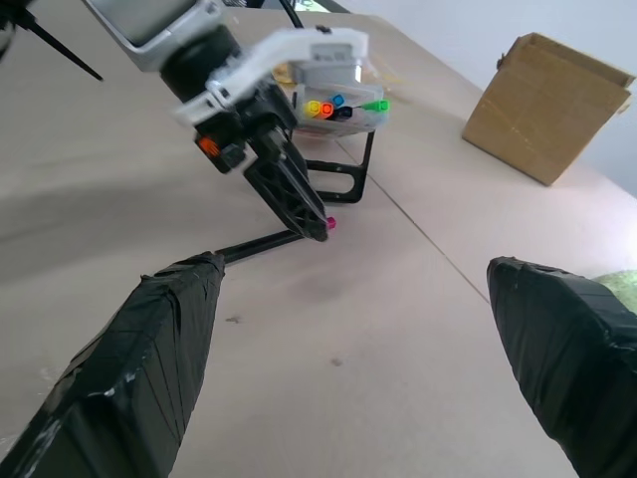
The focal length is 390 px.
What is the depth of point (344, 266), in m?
0.29
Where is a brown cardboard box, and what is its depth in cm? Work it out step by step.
Pixel: (548, 105)
Opposite edges: (518, 170), (579, 52)
Span in pixels = √((579 − 518)² + (170 − 52)²) = 133 px
Real span ≈ 15.0 cm
Distance = focal length × real span / span in pixels = 390 × 15.0 / 133 = 44.0 cm
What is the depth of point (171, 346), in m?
0.07
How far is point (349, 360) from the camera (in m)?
0.24
